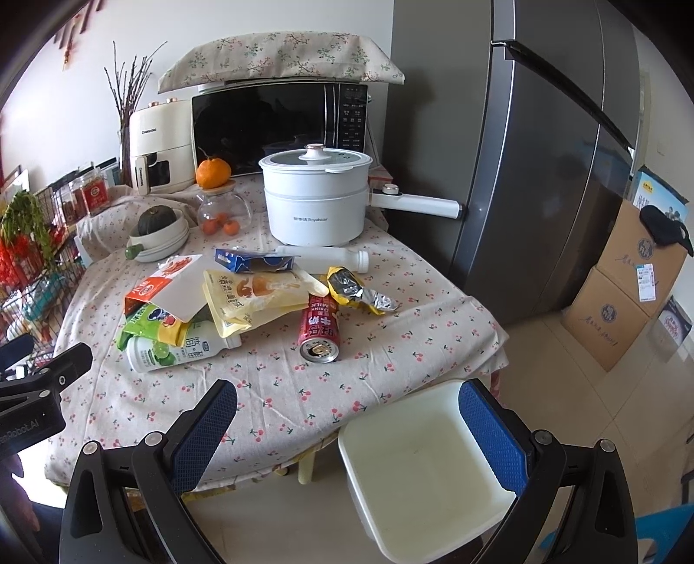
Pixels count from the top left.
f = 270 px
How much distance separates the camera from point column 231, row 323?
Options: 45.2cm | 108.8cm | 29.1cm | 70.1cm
29.1cm
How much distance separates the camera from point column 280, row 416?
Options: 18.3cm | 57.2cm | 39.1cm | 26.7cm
26.7cm
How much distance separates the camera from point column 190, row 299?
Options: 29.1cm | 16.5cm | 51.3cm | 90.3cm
29.1cm
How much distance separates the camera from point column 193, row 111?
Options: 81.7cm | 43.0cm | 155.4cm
43.0cm
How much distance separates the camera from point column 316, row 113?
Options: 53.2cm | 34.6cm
53.2cm
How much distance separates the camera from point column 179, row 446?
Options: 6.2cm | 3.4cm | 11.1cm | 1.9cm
6.2cm
